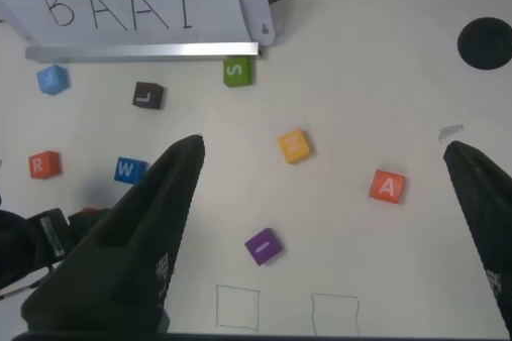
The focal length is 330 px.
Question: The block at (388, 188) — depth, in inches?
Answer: About 13.4 in

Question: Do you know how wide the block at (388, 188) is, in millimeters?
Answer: About 33 mm

